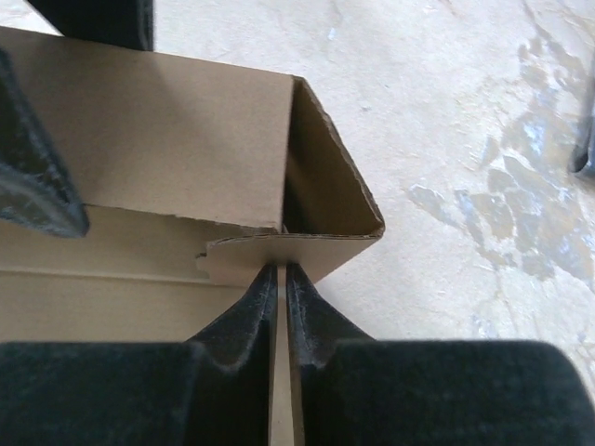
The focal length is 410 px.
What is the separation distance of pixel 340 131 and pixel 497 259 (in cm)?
11.0

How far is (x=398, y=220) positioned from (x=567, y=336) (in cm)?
10.9

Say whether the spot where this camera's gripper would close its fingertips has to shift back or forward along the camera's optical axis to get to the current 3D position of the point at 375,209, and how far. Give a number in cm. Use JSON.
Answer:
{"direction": "back", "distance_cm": 3.6}

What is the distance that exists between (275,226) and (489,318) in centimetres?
15.7

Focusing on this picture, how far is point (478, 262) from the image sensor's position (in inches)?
8.59

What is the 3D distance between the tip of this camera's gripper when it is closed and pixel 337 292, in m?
0.058

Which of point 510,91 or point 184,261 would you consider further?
point 510,91

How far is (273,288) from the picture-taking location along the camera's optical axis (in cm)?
11.6

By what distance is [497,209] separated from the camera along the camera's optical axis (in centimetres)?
23.0

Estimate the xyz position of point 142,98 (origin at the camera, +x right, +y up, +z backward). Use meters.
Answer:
(-0.042, 0.034, -0.109)

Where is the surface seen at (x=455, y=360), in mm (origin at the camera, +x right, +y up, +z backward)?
(13, -11, -33)

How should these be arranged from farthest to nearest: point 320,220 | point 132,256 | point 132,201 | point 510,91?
point 510,91 → point 132,256 → point 320,220 → point 132,201

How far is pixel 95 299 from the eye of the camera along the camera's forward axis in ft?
0.566

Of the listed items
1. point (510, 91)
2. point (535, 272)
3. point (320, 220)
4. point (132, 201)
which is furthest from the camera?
point (510, 91)

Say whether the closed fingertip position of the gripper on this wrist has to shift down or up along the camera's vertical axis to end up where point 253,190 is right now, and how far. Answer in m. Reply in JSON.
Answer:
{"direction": "up", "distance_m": 0.026}

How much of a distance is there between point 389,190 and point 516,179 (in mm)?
81

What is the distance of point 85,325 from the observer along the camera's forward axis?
0.556 ft

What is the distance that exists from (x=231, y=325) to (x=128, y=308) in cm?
10.8

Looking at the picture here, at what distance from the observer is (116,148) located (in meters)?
0.102

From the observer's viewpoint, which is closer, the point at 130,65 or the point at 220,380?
the point at 220,380

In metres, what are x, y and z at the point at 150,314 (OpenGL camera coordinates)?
(-0.066, -0.041, -0.176)

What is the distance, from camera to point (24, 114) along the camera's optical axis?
0.061m

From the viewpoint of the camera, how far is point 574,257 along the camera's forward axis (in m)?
0.231

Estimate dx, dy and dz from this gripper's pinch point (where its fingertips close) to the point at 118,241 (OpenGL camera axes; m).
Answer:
(-0.075, 0.009, -0.030)

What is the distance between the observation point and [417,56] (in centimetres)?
25.1

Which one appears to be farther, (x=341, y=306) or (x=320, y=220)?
(x=341, y=306)

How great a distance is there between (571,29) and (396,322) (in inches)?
9.73
